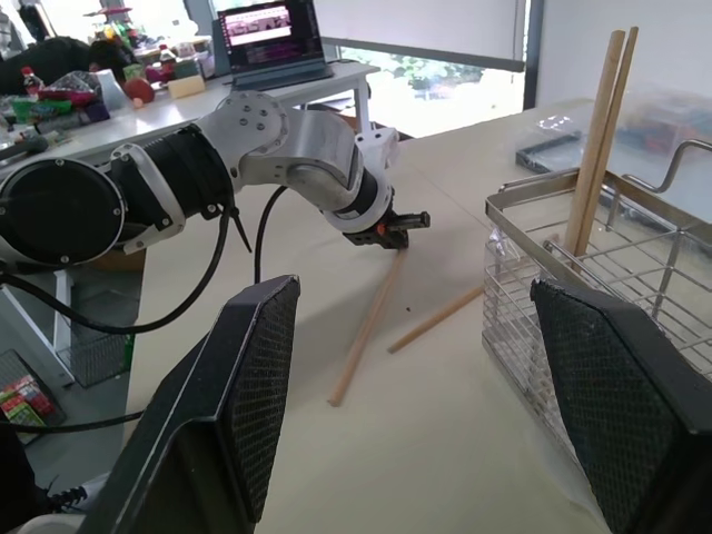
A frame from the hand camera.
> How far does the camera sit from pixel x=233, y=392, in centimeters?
6.2 centimeters.
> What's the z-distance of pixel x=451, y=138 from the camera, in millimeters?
755 millimeters.
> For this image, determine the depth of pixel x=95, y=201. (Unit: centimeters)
25.8 centimeters.
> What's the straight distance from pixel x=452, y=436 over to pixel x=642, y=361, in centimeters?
27.5 centimeters.
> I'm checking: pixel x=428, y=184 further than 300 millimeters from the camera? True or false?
True.
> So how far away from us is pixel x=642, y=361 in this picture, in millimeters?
64 millimeters.
